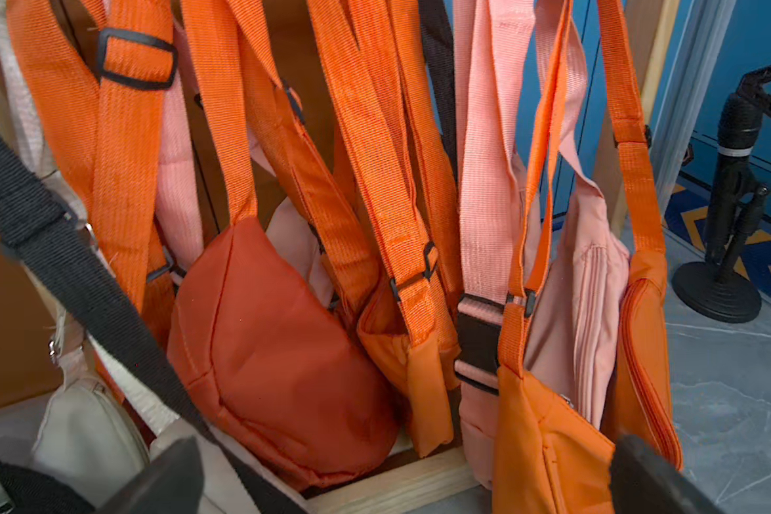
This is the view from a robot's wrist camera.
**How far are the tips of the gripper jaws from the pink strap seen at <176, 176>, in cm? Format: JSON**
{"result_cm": 29.9}

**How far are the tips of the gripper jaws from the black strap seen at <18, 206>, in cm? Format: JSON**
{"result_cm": 21.2}

